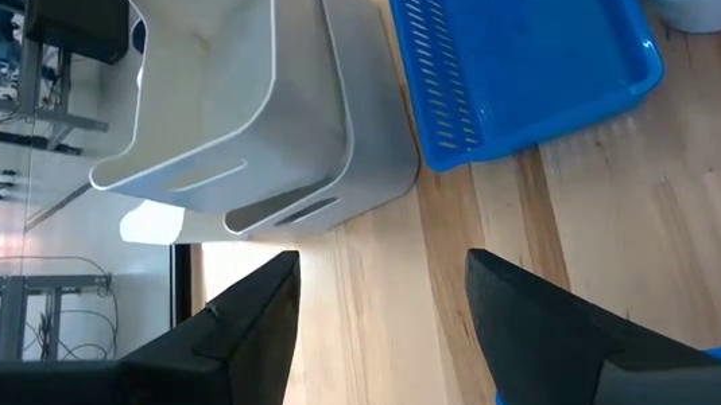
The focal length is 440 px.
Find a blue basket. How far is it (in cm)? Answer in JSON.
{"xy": [531, 59], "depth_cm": 26.4}
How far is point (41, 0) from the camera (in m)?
2.924
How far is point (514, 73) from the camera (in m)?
0.270
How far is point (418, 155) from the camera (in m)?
0.318
